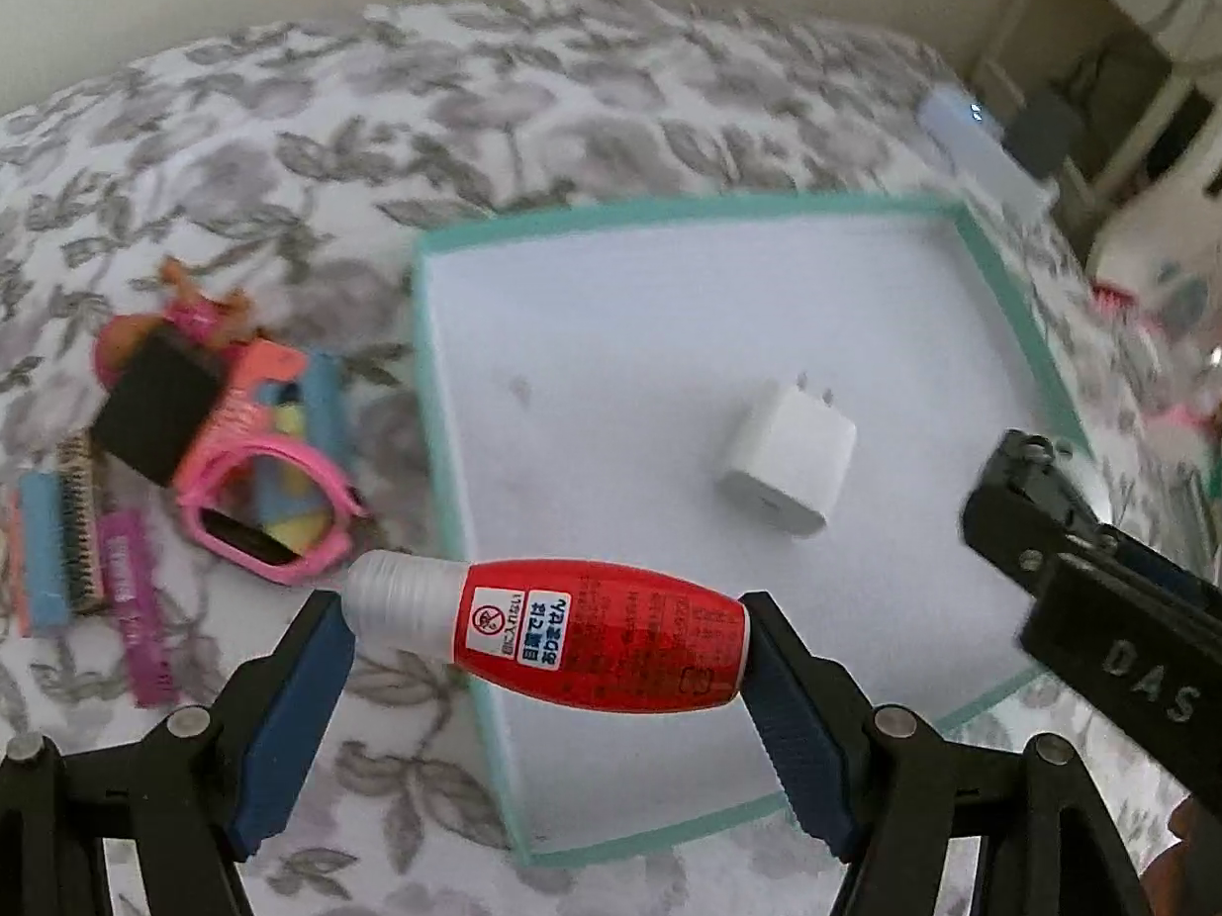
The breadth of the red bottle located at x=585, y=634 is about 0.025 meters.
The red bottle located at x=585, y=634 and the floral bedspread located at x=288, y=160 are 0.300 meters apart.
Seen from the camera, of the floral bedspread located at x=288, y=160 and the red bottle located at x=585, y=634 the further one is the floral bedspread.
